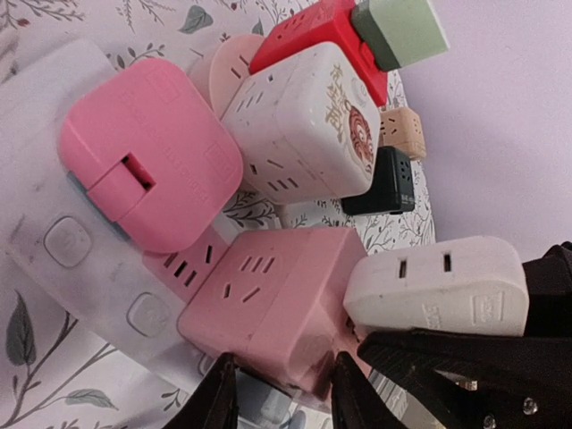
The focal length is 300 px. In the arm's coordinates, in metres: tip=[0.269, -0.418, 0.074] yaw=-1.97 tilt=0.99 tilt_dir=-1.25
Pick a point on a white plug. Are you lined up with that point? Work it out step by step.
White plug: pixel (438, 286)
Going straight down, the gripper lands at: (284, 367)
Gap right in the picture ≈ 0.004 m
Gap up in the picture ≈ 0.029 m
Picture right, in the arm's axes = (cos(yaw), sin(yaw)) = (cos(-1.97), sin(-1.97)) = (-0.389, -0.921)
Picture up, in the arm's axes = (-sin(yaw), cos(yaw)) = (0.921, -0.389)
Move = gap right * picture right + gap up * picture up = 0.004 * (-0.389, -0.921) + 0.029 * (0.921, -0.389) = (0.025, -0.015) m
New position = tip + move = (0.269, -0.418) + (0.025, -0.015) = (0.294, -0.433) m
Distance to move = sqrt(0.025^2 + (-0.015)^2) = 0.029 m
Lined up (within 0.02 m)? 0.029 >= 0.02, so no
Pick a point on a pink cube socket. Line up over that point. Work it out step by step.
Pink cube socket: pixel (277, 305)
Going straight down, the gripper lands at: (284, 367)
Gap right in the picture ≈ -0.003 m
Gap up in the picture ≈ 0.022 m
Picture right, in the arm's axes = (cos(yaw), sin(yaw)) = (cos(-1.97), sin(-1.97)) = (-0.389, -0.921)
Picture up, in the arm's axes = (-sin(yaw), cos(yaw)) = (0.921, -0.389)
Move = gap right * picture right + gap up * picture up = -0.003 * (-0.389, -0.921) + 0.022 * (0.921, -0.389) = (0.021, -0.006) m
New position = tip + move = (0.269, -0.418) + (0.021, -0.006) = (0.290, -0.424) m
Distance to move = sqrt(0.021^2 + (-0.006)^2) = 0.022 m
Lined up to begin with (within 0.02 m)? 0.022 >= 0.02, so no
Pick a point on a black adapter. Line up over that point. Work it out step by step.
Black adapter: pixel (384, 183)
Going straight down, the gripper lands at: (284, 367)
Gap right in the picture ≈ 0.171 m
Gap up in the picture ≈ 0.099 m
Picture right, in the arm's axes = (cos(yaw), sin(yaw)) = (cos(-1.97), sin(-1.97)) = (-0.389, -0.921)
Picture up, in the arm's axes = (-sin(yaw), cos(yaw)) = (0.921, -0.389)
Move = gap right * picture right + gap up * picture up = 0.171 * (-0.389, -0.921) + 0.099 * (0.921, -0.389) = (0.025, -0.196) m
New position = tip + move = (0.269, -0.418) + (0.025, -0.196) = (0.294, -0.614) m
Distance to move = sqrt(0.025^2 + (-0.196)^2) = 0.198 m
Lined up to begin with (within 0.02 m)? 0.198 >= 0.02, so no
